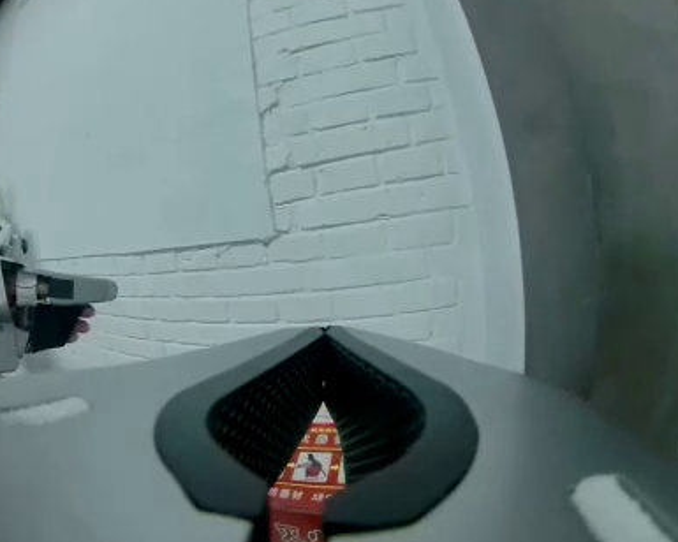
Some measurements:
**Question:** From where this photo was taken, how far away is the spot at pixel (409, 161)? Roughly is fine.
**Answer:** approx. 0.45 m

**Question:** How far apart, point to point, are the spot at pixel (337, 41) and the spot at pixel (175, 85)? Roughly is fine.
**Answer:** approx. 0.41 m

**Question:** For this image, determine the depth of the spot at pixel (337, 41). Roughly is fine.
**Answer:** approx. 0.40 m

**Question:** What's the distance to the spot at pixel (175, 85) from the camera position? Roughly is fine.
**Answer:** approx. 0.47 m

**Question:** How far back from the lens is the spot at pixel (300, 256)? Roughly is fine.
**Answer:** approx. 0.53 m

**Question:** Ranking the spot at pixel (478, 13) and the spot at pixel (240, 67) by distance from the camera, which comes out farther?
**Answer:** the spot at pixel (240, 67)

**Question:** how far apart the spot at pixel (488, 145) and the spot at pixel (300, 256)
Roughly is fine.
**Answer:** approx. 0.41 m

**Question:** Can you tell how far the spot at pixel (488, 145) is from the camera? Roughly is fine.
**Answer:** approx. 0.40 m

